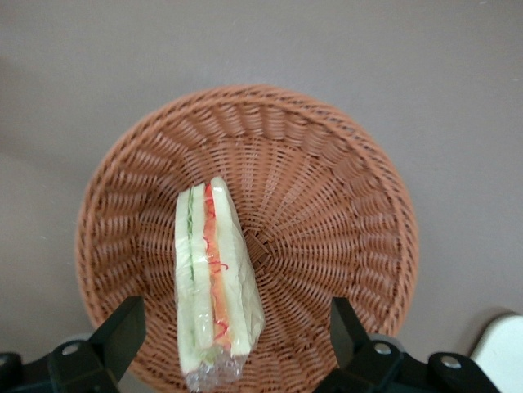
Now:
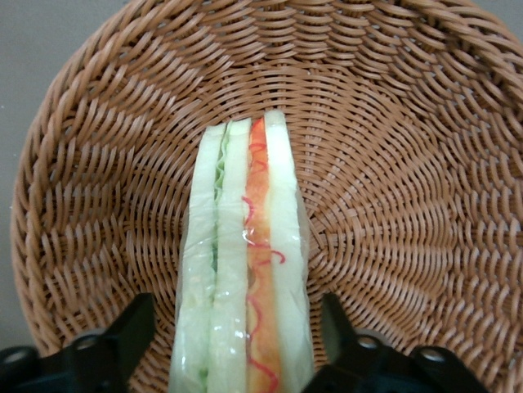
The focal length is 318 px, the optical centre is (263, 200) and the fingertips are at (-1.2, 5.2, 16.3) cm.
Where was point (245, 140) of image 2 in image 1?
[202, 199]
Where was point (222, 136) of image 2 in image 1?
[188, 198]
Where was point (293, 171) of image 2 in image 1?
[231, 215]
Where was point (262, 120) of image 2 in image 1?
[210, 185]
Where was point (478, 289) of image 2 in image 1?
[373, 259]
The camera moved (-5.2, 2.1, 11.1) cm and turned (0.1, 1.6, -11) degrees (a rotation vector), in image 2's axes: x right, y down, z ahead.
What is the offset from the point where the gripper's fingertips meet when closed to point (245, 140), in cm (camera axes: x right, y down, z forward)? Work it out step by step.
Same point in image 1: (202, 199)
Lens distortion: small
With the camera's turn undone = (202, 199) rotated by (-0.1, -1.6, 11) degrees = (194, 187)
Disparity in x = 194 - 245 = -51 px
Pixels from centre = 194 - 263 = -69 px
Depth = (focal length * move right - pixels from centre * move ahead) / disparity = (318 * (-5.2) - (-69) * 11.1) / (-51) = (-1653.6 - (-765.9)) / (-51) = -887.7 / (-51) = 17.4 cm
Right of the camera = (x - centre x) * depth / focal length = (245 - 263) * 17.4 / 318 = -1.0 cm
Down from the camera = (y - centre y) * depth / focal length = (140 - 200) * 17.4 / 318 = -3.3 cm
From the fingertips = (right, down, depth) - fingertips = (-1.0, -3.3, 17.4) - (-1.2, 5.2, 16.3) = (0.2, -8.5, 1.1) cm
If I closed now, would that point be between the fingertips? no
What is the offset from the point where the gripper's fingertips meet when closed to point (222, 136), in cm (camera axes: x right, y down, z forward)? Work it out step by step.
Same point in image 1: (188, 198)
Lens distortion: small
With the camera's turn undone = (188, 198) rotated by (-0.1, -1.6, 11) degrees = (180, 183)
Disparity in y = 183 - 136 = 47 px
Pixels from centre = 183 - 200 = -17 px
Depth = (focal length * move down - pixels from centre * move ahead) / disparity = (318 * 2.1 - (-17) * 11.1) / 47 = (667.8 - (-188.7)) / 47 = 856.5 / 47 = 18.2 cm
Right of the camera = (x - centre x) * depth / focal length = (222 - 263) * 18.2 / 318 = -2.3 cm
Down from the camera = (y - centre y) * depth / focal length = (136 - 200) * 18.2 / 318 = -3.7 cm
From the fingertips = (right, down, depth) - fingertips = (-2.3, -3.7, 18.2) - (-1.2, 5.2, 16.3) = (-1.1, -8.9, 1.9) cm
If I closed now, would that point be between the fingertips? no
